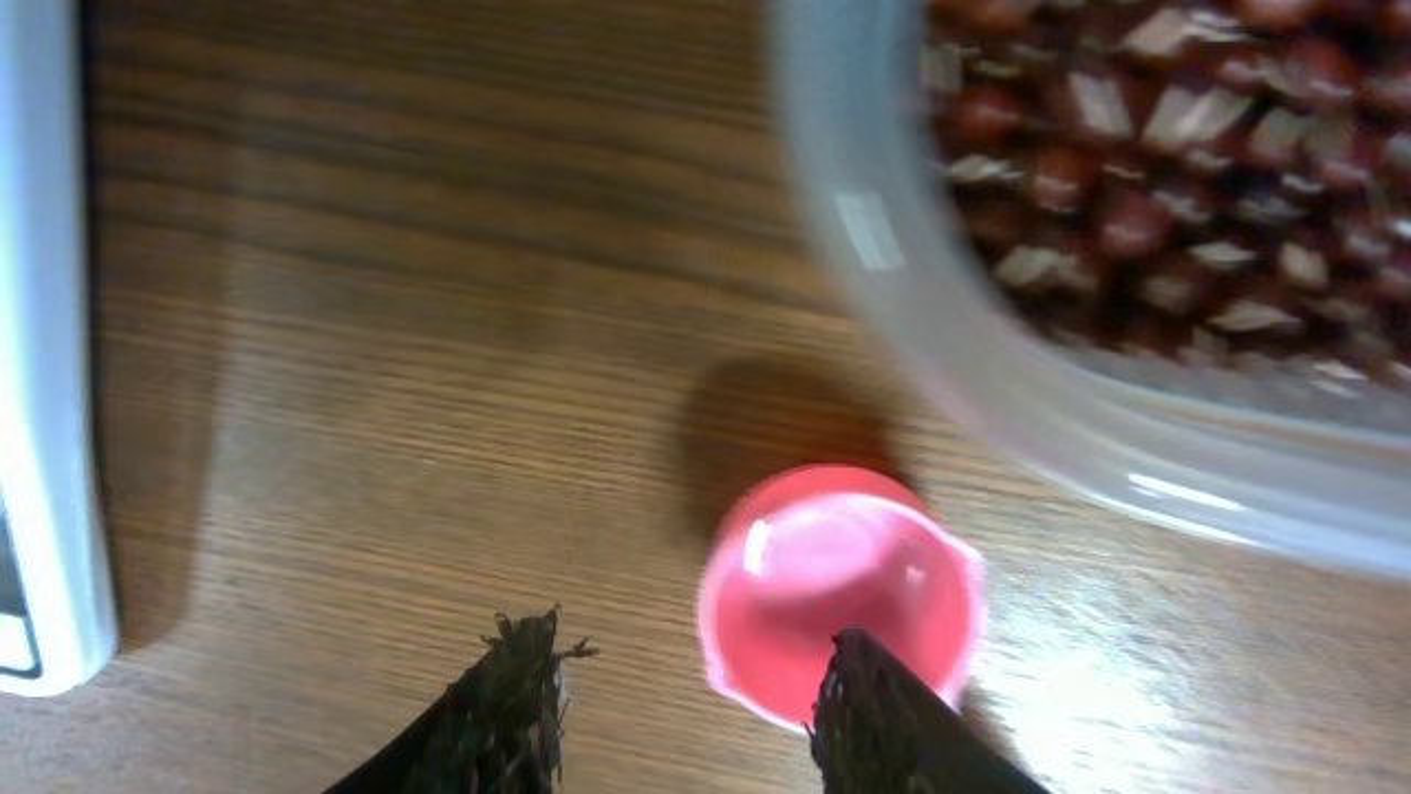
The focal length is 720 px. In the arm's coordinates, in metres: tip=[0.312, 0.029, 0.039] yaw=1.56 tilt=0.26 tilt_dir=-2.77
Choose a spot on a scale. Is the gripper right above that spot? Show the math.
Scale: pixel (56, 583)
Going straight down, the gripper lands at: (719, 548)
Gap right in the image ≈ -0.135 m
Gap up in the image ≈ -0.013 m
Image right, in the arm's axes = (cos(yaw), sin(yaw)) = (cos(1.56), sin(1.56)) = (0.011, 1.000)
Image up, in the arm's axes = (-sin(yaw), cos(yaw)) = (-1.000, 0.011)
Move = gap right × image right + gap up × image up = -0.135 × (0.011, 1.000) + (-0.013) × (-1.000, 0.011) = (0.012, -0.135) m
Target = tip + move = (0.312, 0.029) + (0.012, -0.135) = (0.324, -0.106) m
Length of the move = √(0.012² + (-0.135)²) = 0.136 m
Lined up (within 0.02 m)? 0.136 ≥ 0.02, so no
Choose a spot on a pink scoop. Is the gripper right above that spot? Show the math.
Pink scoop: pixel (834, 559)
Going straight down, the gripper lands at: (719, 548)
Gap right in the image ≈ 0.021 m
Gap up in the image ≈ -0.004 m
Image right, in the arm's axes = (cos(yaw), sin(yaw)) = (cos(1.56), sin(1.56)) = (0.011, 1.000)
Image up, in the arm's axes = (-sin(yaw), cos(yaw)) = (-1.000, 0.011)
Move = gap right × image right + gap up × image up = 0.021 × (0.011, 1.000) + (-0.004) × (-1.000, 0.011) = (0.004, 0.021) m
Target = tip + move = (0.312, 0.029) + (0.004, 0.021) = (0.316, 0.050) m
Length of the move = √(0.004² + 0.021²) = 0.021 m
Lined up (within 0.02 m)? 0.021 ≥ 0.02, so no
